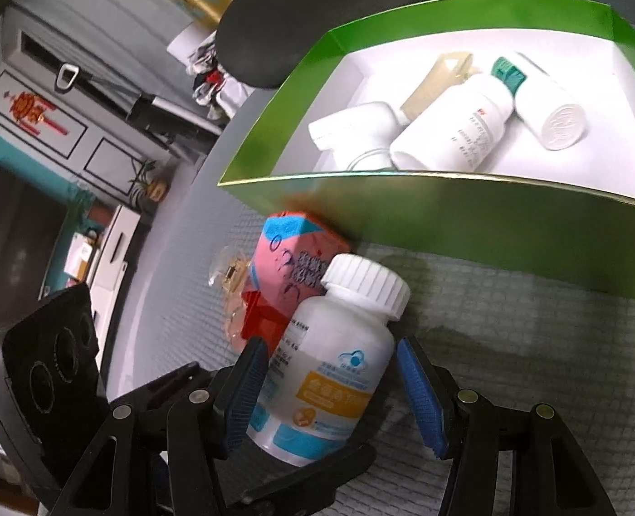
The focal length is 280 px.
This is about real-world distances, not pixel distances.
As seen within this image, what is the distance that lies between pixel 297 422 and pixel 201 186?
0.369 meters

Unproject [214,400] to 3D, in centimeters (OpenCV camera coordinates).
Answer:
(-3.1, 4.1, 7.0)

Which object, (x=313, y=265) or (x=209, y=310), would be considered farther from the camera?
(x=209, y=310)

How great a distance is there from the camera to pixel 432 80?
6.30 inches

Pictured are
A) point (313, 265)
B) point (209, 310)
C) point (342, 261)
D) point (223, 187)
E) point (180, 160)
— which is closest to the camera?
point (342, 261)

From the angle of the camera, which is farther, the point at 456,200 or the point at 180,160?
the point at 180,160

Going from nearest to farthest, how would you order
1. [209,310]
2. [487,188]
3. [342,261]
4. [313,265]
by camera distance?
[487,188], [342,261], [313,265], [209,310]

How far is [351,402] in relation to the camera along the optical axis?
97mm

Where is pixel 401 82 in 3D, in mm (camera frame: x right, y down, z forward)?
(75, -164, 214)

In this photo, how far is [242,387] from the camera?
0.259 ft

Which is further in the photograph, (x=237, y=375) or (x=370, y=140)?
(x=370, y=140)

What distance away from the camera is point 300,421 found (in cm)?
9.4

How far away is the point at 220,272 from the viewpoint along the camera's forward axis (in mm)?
181

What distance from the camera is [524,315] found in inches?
3.86

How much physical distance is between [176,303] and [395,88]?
313mm

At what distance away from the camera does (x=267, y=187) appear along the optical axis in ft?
0.476

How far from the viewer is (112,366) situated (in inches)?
59.79

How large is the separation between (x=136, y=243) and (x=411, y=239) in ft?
6.960

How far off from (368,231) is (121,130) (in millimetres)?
2438

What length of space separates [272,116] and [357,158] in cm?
8.2

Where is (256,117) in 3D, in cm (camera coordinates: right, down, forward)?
(-9.1, -20.7, 36.9)

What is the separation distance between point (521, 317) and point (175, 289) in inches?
12.72

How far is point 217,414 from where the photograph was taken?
0.065 metres
